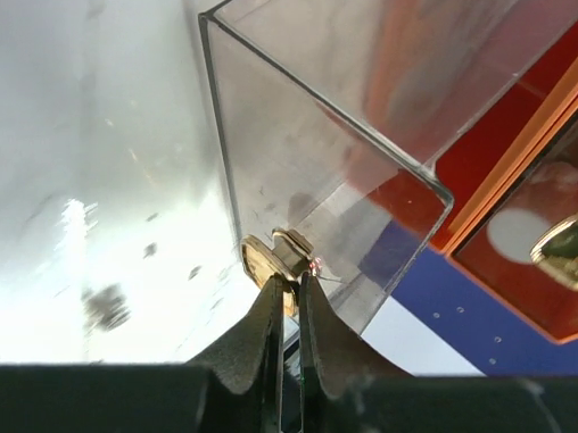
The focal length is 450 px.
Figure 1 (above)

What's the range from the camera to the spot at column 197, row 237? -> 0.178 m.
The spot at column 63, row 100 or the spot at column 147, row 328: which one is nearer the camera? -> The spot at column 63, row 100.
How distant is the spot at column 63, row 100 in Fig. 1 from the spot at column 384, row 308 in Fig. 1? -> 0.801 m.
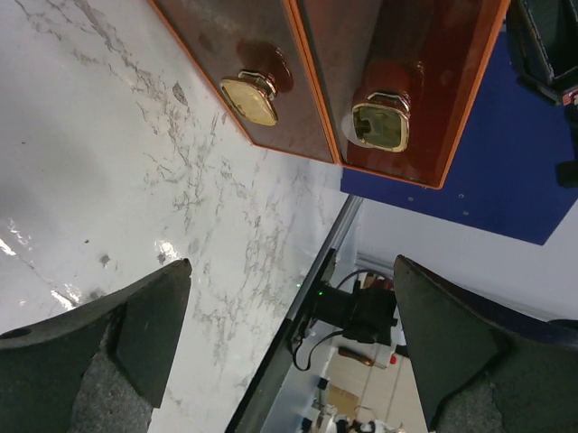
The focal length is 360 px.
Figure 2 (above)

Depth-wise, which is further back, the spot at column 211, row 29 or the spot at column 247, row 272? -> The spot at column 247, row 272.
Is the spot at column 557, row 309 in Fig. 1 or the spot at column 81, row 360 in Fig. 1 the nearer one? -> The spot at column 81, row 360 in Fig. 1.
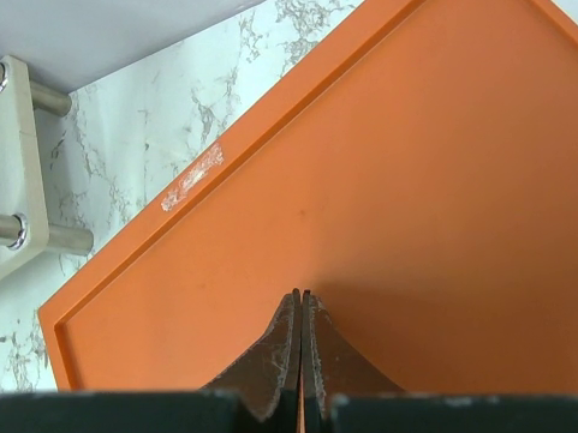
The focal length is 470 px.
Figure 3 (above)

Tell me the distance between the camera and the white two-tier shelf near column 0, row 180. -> 0.421 m.
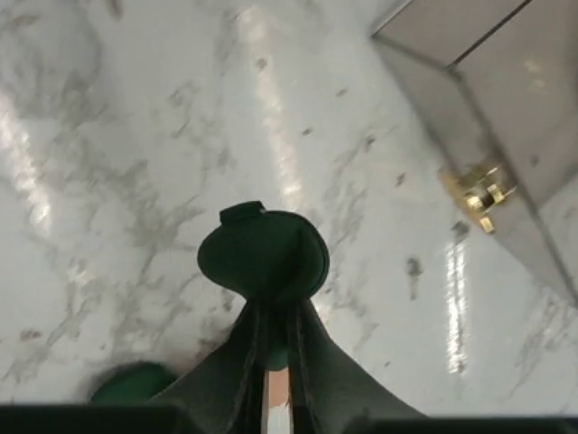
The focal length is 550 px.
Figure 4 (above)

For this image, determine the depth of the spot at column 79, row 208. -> 0.226 m.
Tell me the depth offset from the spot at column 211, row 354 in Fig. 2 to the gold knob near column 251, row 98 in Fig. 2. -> -0.145 m.
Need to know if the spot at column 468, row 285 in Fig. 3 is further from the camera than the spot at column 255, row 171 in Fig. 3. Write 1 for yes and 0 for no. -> 0
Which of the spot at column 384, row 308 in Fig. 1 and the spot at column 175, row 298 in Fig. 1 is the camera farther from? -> The spot at column 384, row 308 in Fig. 1.
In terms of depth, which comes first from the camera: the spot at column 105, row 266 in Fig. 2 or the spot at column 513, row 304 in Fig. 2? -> The spot at column 105, row 266 in Fig. 2.
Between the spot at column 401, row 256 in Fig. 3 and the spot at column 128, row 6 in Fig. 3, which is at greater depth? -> The spot at column 128, row 6 in Fig. 3.
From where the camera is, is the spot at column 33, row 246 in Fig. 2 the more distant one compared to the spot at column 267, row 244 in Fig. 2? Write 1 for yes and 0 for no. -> 0
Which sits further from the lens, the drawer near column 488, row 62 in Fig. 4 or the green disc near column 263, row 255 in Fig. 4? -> The drawer.
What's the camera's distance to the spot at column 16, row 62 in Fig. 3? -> 0.453 m.
